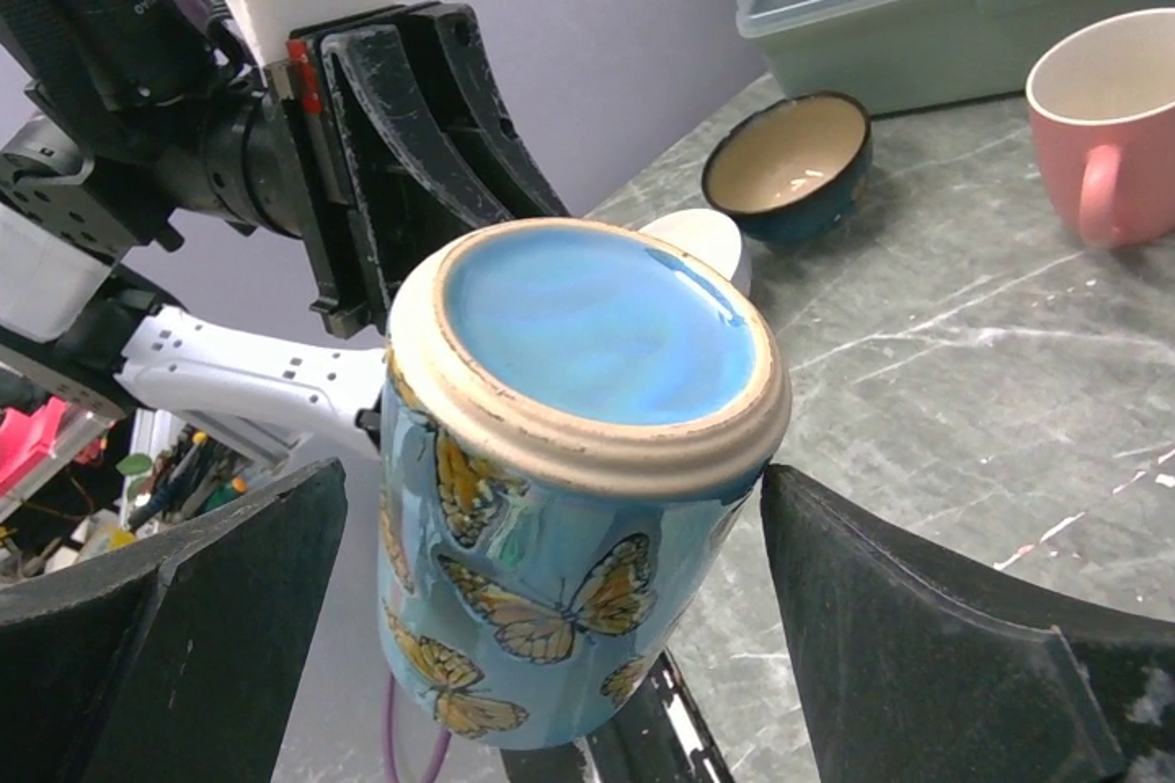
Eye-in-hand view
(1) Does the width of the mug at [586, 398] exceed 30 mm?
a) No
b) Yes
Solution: b) Yes
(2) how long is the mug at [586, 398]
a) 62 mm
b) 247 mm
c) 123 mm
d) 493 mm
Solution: c) 123 mm
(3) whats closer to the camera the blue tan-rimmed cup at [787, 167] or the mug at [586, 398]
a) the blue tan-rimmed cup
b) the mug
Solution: b) the mug
